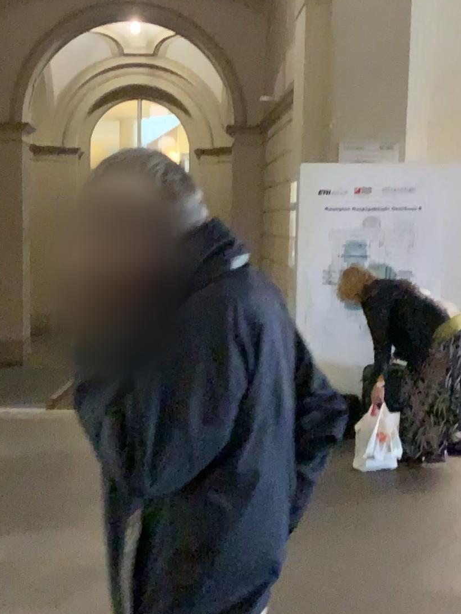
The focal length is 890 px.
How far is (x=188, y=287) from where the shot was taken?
1493 mm

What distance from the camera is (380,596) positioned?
12.2 feet

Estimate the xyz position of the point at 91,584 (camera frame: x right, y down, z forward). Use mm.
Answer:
(-579, 1159, 3690)

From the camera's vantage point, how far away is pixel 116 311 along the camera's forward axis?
148cm

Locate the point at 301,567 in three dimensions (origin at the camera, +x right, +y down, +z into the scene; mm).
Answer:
(316, 1168, 4024)

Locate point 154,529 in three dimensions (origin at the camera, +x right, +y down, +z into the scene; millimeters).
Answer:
(-125, 366, 1459)

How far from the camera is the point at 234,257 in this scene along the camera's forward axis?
153 centimetres

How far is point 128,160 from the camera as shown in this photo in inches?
58.9

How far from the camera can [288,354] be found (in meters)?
1.50

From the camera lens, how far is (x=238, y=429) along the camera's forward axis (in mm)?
1426

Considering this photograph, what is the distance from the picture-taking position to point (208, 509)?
1.44 m

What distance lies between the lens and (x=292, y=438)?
160 cm
